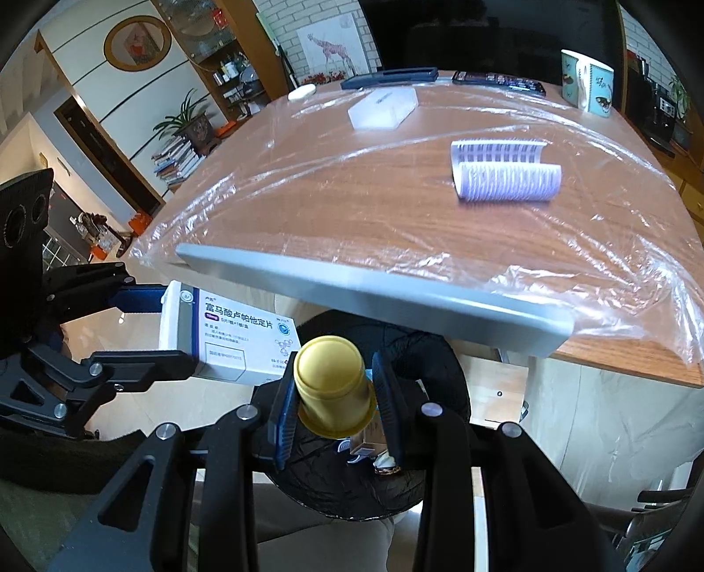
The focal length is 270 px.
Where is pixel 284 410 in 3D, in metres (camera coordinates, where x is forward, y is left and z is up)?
(0.080, 0.017, -0.036)

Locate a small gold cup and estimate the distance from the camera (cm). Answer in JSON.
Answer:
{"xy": [332, 387], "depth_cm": 8.6}

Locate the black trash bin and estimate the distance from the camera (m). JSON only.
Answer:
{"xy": [440, 365], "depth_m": 0.251}

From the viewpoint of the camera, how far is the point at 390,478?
295 mm

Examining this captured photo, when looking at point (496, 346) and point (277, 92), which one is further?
point (277, 92)

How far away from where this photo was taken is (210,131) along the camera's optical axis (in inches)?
55.07

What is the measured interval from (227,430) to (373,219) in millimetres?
154

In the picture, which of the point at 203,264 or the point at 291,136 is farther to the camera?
the point at 291,136

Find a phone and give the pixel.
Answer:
(497, 82)

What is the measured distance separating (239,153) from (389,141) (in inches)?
9.26

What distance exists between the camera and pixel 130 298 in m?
0.13

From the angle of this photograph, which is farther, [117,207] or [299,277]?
[117,207]

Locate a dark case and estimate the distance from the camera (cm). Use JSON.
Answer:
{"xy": [387, 76], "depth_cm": 31.0}

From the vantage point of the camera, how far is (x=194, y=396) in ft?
3.59

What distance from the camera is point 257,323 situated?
165mm

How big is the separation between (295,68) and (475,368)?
1.90 metres

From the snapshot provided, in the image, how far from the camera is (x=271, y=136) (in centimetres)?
33.5

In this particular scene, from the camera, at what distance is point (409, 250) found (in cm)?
15.6

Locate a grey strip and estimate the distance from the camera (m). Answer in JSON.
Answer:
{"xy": [374, 299], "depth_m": 0.136}

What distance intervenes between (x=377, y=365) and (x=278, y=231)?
14.2cm

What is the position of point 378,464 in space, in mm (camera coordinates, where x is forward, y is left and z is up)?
(327, -56, -238)

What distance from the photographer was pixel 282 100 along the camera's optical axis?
0.46m
